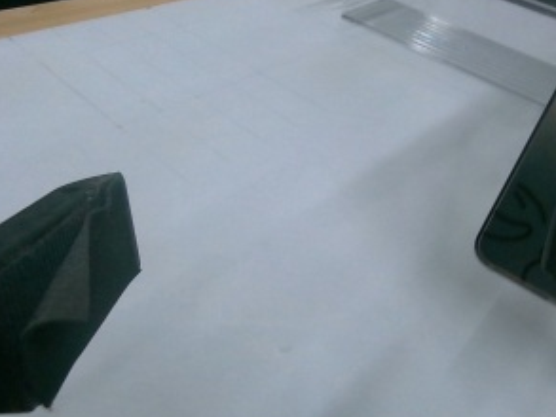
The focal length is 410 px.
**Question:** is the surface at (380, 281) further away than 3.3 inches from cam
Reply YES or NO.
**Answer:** YES

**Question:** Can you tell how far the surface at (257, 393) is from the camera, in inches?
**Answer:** 6.4 inches

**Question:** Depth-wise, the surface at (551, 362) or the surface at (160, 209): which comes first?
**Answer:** the surface at (551, 362)

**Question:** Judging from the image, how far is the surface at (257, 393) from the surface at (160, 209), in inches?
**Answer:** 4.4 inches

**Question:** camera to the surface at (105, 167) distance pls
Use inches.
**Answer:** 9.8 inches

